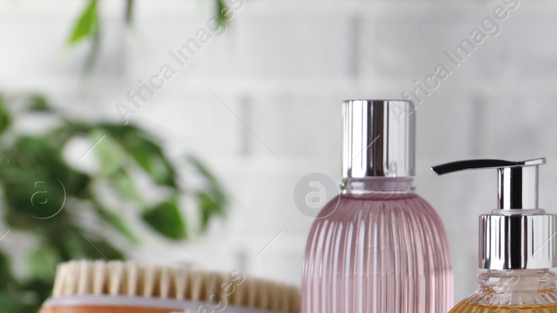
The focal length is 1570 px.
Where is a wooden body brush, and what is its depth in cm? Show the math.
Position in the image: (166, 296)
Opposite edges: (53, 291), (300, 304)
Span in the image = √((300 − 53)² + (304 − 291)²) = 247 px
True span ≈ 11.9 cm
Depth = focal length × true span ÷ span in the image = 1570 × 11.9 ÷ 247 = 75.6 cm
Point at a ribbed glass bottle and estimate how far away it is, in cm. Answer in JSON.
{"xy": [349, 307], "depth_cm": 64.9}
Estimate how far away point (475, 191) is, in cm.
99.0
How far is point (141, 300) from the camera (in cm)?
75.5
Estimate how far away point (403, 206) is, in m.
0.65
